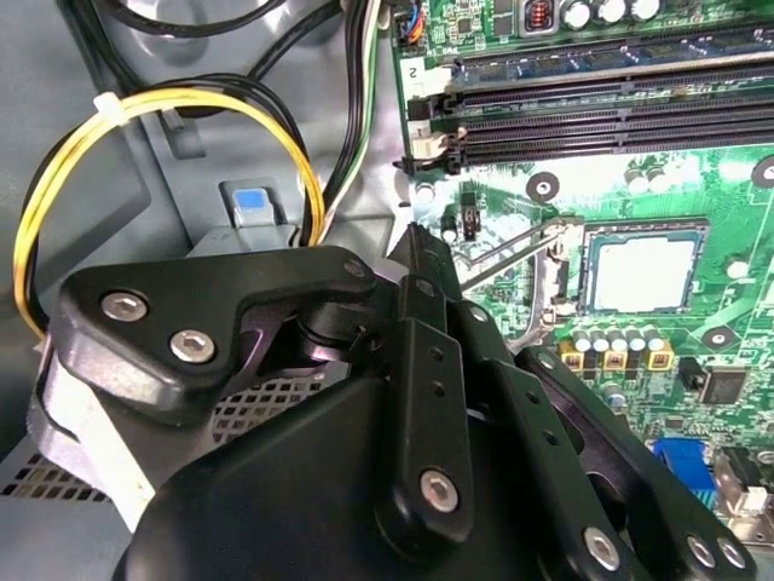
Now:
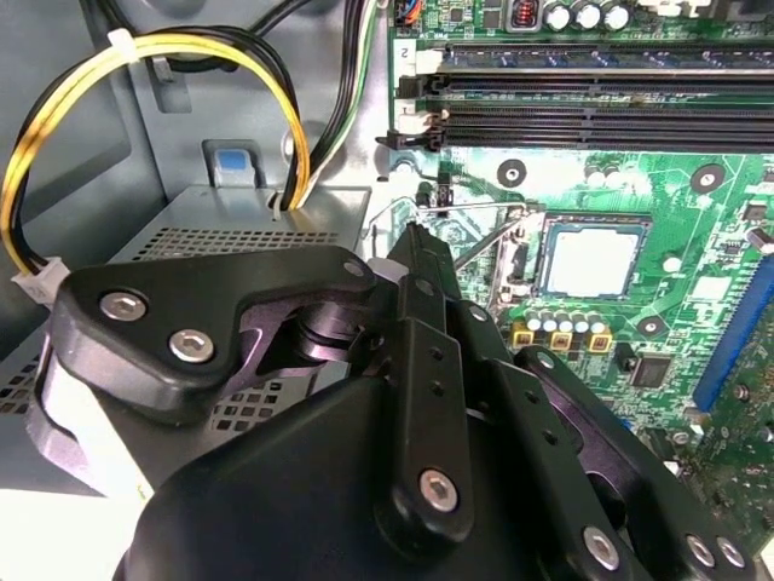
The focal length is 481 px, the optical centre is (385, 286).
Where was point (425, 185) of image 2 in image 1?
[450, 208]
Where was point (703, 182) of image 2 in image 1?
[767, 175]
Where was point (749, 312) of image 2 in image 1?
out of view
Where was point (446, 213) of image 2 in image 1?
[475, 235]
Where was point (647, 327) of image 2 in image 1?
[714, 339]
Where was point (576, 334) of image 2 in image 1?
[631, 352]
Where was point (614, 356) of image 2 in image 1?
[679, 372]
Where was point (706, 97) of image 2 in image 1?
[763, 80]
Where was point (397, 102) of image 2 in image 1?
[410, 124]
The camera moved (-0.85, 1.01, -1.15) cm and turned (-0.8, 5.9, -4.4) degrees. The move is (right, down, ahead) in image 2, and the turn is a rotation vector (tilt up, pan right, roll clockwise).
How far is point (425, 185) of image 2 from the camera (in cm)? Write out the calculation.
In image 1: (450, 208)
Lens distortion: small
With the camera's turn undone = (450, 208) rotated by (0.8, -5.9, 4.4) degrees = (406, 205)
Parallax in y = 205 − 185 = 20 px
Pixels from centre = 205 − 286 = -81 px
Depth = (focal length × move down − pixels from centre × move ahead) ÷ parallax = (481 × 1.01 − (-81) × (-1.15)) ÷ 20 = (485.81 − 93.15) ÷ 20 = 392.66 ÷ 20 = 19.6 cm
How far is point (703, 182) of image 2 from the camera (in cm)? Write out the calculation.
In image 1: (767, 175)
Lens distortion: small
With the camera's turn undone = (767, 175) rotated by (0.8, -5.9, 4.4) degrees = (700, 202)
Parallax in y = 202 − 182 = 20 px
Pixels from centre = 202 − 286 = -84 px
Depth = (focal length × move down − pixels from centre × move ahead) ÷ parallax = (481 × 1.01 − (-84) × (-1.15)) ÷ 20 = (485.81 − 96.6) ÷ 20 = 389.21 ÷ 20 = 19.5 cm
